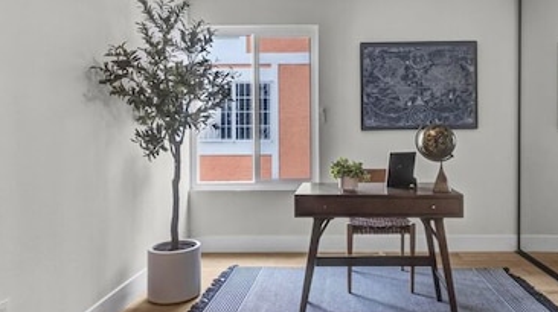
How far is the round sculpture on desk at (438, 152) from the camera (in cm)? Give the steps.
Edges: (436, 124), (436, 191)
True span ~ 39.4 cm
Span in pixels = 191 - 124 = 67 px
Focal length ~ 460 px
Depth = focal length * true span / span in pixels = 460 * 39.4 / 67 = 270.5 cm
